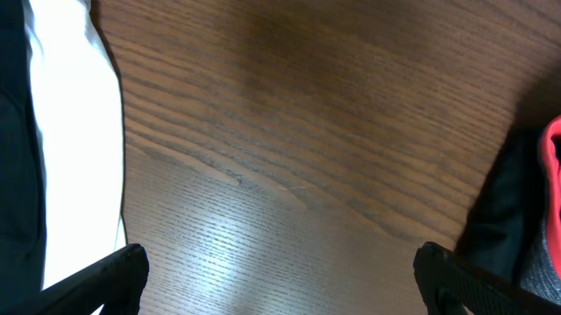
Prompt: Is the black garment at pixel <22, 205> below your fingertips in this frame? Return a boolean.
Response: False.

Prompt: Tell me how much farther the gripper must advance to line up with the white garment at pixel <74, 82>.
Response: It's 14.3 centimetres.

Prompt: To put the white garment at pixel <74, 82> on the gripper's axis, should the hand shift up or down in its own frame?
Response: For pointing at the white garment at pixel <74, 82>, the required vertical shift in the gripper frame is up.

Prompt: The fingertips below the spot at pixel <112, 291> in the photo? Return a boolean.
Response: False.

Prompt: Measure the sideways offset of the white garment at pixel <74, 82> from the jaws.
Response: 15.5 centimetres to the left to line up with the white garment at pixel <74, 82>.

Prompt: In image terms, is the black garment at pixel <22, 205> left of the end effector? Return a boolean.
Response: True

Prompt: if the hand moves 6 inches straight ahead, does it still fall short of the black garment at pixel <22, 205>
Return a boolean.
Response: False

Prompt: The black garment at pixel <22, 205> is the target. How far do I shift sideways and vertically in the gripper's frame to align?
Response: To line the gripper up with the black garment at pixel <22, 205> in its own frame, it should move 19.9 centimetres to the left and 5.5 centimetres down.

